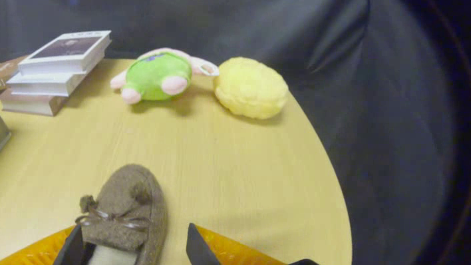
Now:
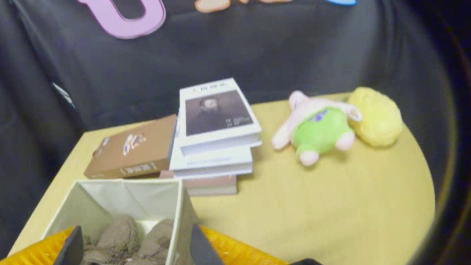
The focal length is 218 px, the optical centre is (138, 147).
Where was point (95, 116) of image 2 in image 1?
[5, 53]
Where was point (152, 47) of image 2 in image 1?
[65, 1]
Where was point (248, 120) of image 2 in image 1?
[81, 52]
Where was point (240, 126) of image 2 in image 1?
[71, 55]
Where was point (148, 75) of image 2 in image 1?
[55, 25]
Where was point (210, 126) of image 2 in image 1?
[52, 53]
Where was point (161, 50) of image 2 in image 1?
[71, 5]
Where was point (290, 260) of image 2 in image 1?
[61, 182]
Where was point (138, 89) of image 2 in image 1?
[45, 37]
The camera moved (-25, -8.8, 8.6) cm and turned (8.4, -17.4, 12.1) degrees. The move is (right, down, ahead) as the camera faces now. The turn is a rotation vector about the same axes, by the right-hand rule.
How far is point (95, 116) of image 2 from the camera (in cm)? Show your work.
Match in image 1: (5, 53)
Lens distortion: too large to triangulate
Depth by eye ≈ 108.4 cm
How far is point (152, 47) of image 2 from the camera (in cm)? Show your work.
Match in image 1: (65, 1)
Lens distortion: too large to triangulate
Depth by eye ≈ 74.7 cm
